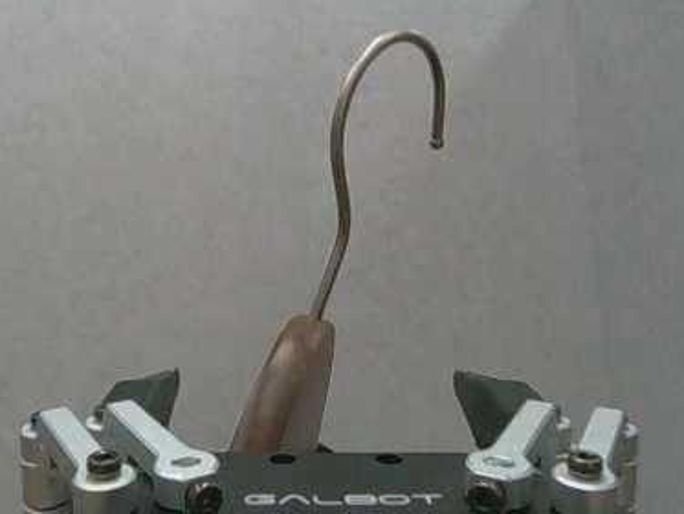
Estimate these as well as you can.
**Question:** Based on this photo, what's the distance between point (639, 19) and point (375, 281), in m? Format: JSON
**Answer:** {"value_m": 0.73}

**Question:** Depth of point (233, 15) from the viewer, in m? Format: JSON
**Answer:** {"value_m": 1.54}

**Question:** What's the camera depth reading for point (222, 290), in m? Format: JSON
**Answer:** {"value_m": 1.44}

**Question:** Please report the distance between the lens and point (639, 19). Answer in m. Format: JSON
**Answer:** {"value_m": 1.43}

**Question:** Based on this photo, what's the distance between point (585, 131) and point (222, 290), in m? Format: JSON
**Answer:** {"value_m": 0.87}

